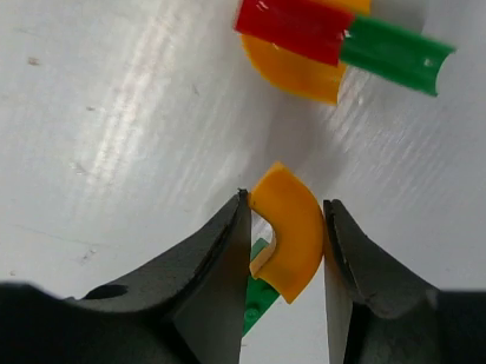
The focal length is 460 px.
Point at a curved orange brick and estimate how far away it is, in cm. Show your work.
Pixel: (290, 249)
Edge pixels: (287, 167), (287, 302)
Size in pixels = 302 − 167 = 135 px
Physical size ≈ 4.2 cm
Depth = focal length × physical size / size in pixels = 460 × 4.2 / 135 = 14.3 cm
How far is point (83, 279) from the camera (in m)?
0.19
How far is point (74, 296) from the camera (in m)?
0.19
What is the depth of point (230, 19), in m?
0.15
